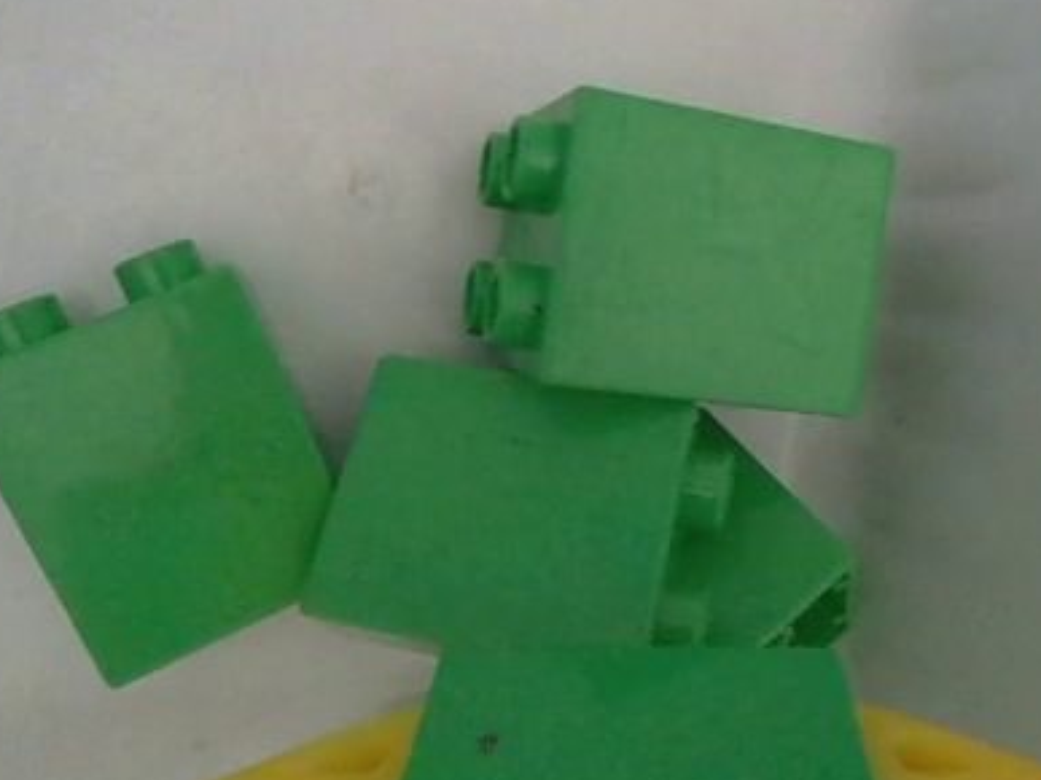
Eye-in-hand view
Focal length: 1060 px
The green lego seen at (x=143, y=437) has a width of 1.2 inches.
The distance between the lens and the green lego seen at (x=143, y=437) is 4.5 inches.
